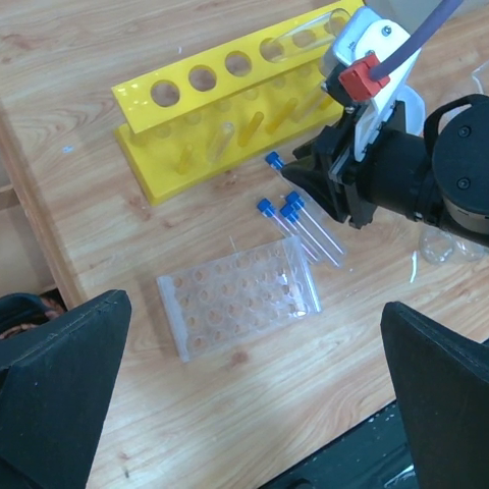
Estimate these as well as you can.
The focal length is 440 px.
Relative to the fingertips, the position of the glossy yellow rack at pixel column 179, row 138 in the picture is higher.
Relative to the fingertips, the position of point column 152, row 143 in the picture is higher.
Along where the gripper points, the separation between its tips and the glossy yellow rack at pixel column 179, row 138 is 25.6 centimeters.
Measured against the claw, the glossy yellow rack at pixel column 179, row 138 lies left.
